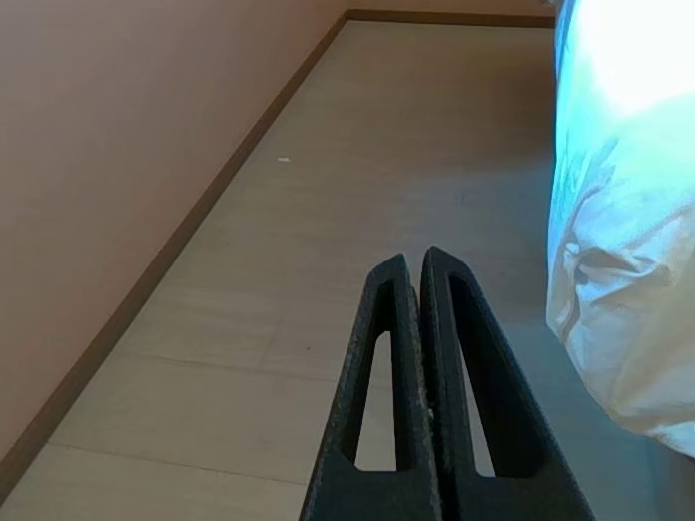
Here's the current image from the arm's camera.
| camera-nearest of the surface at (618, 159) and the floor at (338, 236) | surface at (618, 159) |
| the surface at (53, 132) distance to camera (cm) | 95 |
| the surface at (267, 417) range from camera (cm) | 98 |
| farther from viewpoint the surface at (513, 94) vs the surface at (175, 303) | surface at (513, 94) |
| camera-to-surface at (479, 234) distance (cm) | 140 |
